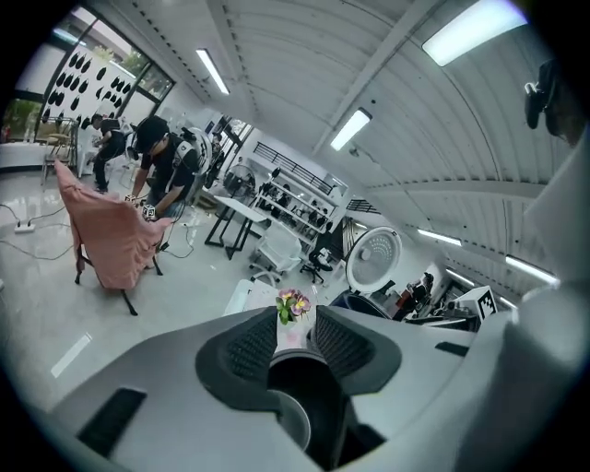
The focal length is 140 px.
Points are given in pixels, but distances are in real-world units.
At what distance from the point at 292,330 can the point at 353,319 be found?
0.456m

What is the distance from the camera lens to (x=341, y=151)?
285.2 centimetres

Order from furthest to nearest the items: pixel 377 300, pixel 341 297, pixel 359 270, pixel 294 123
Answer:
pixel 377 300 → pixel 294 123 → pixel 359 270 → pixel 341 297

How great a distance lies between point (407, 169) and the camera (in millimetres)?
1979

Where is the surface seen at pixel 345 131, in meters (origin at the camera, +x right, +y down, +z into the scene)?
(0.747, -1.565, 1.664)

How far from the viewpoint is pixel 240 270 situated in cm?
189.7

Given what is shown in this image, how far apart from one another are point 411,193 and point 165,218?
366.1 cm

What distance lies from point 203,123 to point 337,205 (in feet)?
15.666

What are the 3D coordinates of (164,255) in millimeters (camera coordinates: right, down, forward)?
(-1411, 183, 1204)

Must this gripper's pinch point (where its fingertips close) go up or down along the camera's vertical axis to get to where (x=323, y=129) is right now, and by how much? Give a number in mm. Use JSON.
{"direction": "up", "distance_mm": 2263}

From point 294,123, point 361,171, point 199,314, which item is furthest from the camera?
point 361,171

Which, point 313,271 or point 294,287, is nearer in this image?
point 294,287

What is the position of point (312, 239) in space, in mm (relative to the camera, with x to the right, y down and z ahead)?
(546, 4, 3921)

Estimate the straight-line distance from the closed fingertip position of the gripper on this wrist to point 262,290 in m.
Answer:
0.496

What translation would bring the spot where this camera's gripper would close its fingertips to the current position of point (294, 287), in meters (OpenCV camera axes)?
(0.007, 0.787, 2.253)

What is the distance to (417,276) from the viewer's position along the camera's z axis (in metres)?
3.471

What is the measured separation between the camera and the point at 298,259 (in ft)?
6.433

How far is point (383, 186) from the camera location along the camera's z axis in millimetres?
3039

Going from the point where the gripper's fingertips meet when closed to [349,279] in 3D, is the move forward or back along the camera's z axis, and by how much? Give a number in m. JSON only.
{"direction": "forward", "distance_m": 0.363}

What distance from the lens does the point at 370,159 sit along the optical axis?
7.004ft

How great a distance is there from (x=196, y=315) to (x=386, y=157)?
3.506 metres

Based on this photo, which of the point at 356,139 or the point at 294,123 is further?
the point at 294,123

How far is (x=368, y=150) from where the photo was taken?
2244 mm

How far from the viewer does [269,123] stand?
314.4 centimetres

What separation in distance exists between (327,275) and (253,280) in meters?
2.023

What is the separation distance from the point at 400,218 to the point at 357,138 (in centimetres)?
317.6

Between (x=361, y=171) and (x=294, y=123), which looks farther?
(x=361, y=171)
